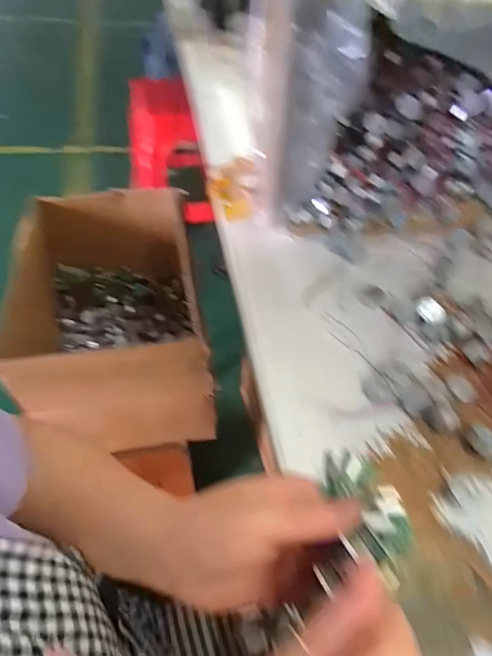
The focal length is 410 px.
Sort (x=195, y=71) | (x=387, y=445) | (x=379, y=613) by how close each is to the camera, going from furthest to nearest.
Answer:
(x=195, y=71) → (x=387, y=445) → (x=379, y=613)

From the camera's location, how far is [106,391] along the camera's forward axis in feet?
1.915

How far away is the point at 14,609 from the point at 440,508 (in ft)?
0.954

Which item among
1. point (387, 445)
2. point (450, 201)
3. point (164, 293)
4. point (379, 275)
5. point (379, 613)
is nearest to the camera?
point (379, 613)

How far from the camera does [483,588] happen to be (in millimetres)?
285

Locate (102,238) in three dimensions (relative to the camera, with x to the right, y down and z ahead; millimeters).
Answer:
(-265, -168, 794)

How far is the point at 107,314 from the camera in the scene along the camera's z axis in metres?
0.826

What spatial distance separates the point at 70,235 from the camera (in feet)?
2.560

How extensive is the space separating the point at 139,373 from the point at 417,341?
0.352 meters

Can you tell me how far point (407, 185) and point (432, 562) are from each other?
46.8cm

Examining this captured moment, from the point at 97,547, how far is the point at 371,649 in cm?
17.8

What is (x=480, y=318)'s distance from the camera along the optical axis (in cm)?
43.7

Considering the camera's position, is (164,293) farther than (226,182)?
Yes

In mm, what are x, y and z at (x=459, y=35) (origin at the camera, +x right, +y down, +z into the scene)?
(173, -237, 325)

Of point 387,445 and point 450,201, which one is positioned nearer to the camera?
point 387,445

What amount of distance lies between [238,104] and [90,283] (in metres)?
0.852

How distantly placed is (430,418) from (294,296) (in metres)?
0.191

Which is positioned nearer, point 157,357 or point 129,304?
point 157,357

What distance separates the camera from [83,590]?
0.820 ft

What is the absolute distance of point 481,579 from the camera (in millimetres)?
288

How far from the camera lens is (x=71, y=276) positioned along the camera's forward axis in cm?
82.4

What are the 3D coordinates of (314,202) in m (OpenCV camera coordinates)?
(0.086, -0.158, 0.516)

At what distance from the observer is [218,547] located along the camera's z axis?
0.216 m
